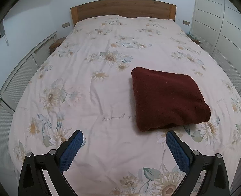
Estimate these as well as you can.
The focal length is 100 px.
need distance pixel column 134, row 70 to the dark red fuzzy garment at column 168, row 98
(in inches)
Around 6.5 inches
Please report the distance between the lens and pixel column 164, row 154. (in inches)
Around 9.3 inches
Which is nearer to the camera, would you say: the flowered bedspread at column 94, row 93 or the dark red fuzzy garment at column 168, row 98?
The dark red fuzzy garment
